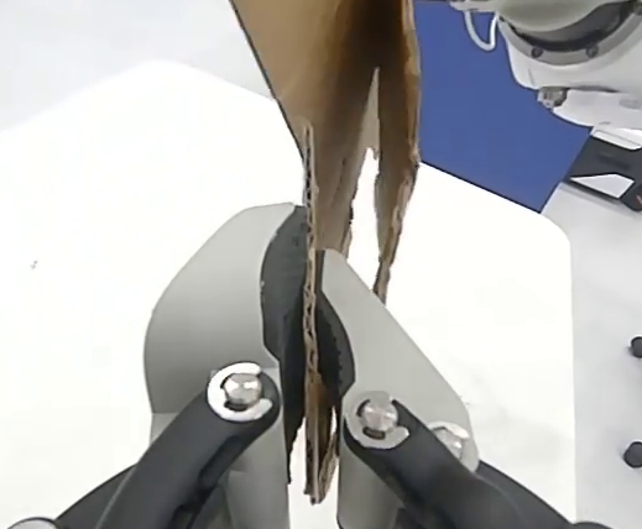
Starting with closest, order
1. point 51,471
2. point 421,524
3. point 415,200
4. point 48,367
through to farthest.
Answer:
point 421,524 < point 51,471 < point 48,367 < point 415,200

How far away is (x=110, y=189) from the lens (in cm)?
55.1

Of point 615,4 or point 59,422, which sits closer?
point 615,4

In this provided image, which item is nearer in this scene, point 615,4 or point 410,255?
point 615,4

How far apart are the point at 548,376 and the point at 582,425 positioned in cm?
110.8

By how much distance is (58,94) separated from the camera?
6.611 ft

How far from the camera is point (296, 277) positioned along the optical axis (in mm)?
123

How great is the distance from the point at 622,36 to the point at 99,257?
397 millimetres

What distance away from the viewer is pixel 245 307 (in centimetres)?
10.6

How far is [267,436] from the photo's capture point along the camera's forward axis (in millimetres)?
87

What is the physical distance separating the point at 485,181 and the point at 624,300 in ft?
2.446

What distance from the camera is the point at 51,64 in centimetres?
216.2

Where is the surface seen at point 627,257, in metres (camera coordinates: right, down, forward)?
(1.151, -0.025, 2.225)

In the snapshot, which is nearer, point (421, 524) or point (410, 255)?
point (421, 524)

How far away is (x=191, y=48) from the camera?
261.2 cm

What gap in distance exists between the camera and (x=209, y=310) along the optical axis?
4.21 inches

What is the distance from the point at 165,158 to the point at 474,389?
38.0cm

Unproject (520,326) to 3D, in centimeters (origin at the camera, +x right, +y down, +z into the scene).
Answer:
(19.0, 6.0, 56.8)

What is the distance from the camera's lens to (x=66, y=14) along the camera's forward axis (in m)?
2.507

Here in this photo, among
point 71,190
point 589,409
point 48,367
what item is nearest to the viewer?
point 48,367

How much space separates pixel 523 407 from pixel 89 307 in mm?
354

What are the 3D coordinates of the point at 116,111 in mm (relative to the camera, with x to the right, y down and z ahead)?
(-228, -171, 654)

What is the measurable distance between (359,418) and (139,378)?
346mm
